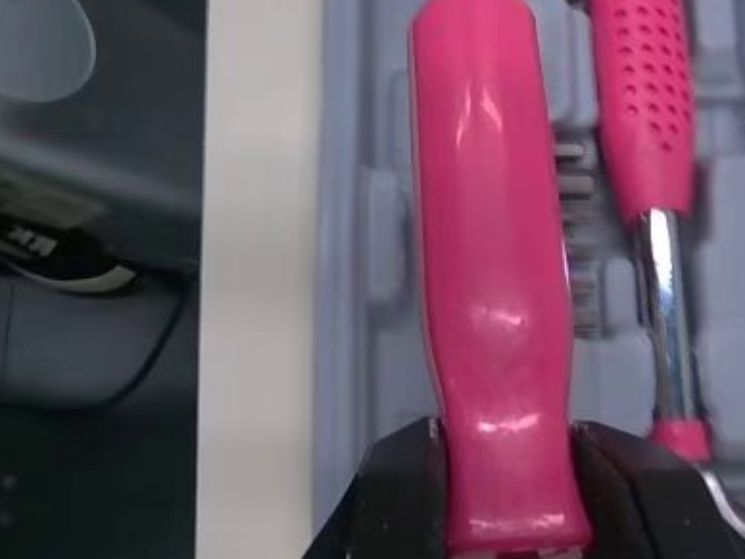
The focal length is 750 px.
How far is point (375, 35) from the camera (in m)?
0.172
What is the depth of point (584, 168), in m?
0.164
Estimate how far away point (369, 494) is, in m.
0.076
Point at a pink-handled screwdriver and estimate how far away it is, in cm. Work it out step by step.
Position in the image: (496, 283)
Endpoints: (442, 417), (567, 406)
Size in the image = sqrt((567 - 442)^2 + (417 - 406)^2) = 125 px
Physical size ≈ 1.6 cm
Distance = focal length * physical size / size in the image = 750 * 1.6 / 125 = 9.6 cm
